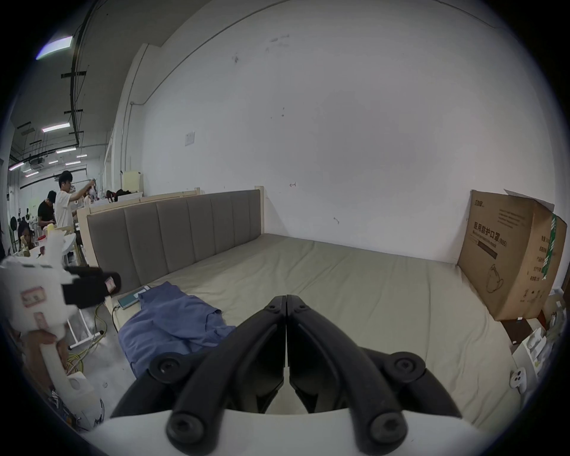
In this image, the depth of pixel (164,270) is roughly 65.4cm.
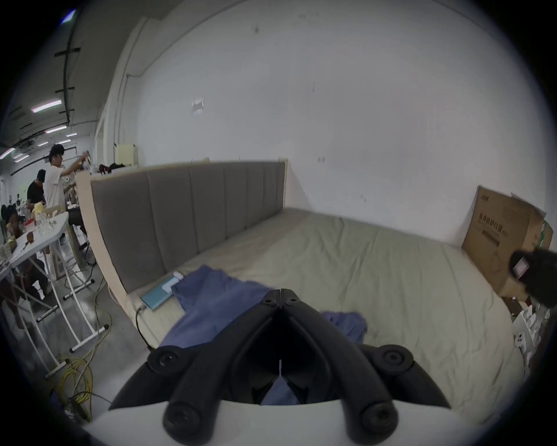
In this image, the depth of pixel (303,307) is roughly 8.5cm.
